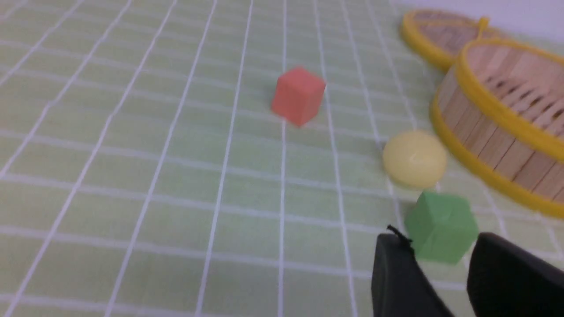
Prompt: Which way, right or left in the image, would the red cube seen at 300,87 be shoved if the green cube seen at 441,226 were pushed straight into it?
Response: left

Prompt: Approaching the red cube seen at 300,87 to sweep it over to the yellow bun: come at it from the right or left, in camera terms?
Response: left

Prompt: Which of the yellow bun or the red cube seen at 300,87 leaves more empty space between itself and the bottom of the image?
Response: the red cube

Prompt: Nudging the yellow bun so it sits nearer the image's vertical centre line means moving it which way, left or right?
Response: left

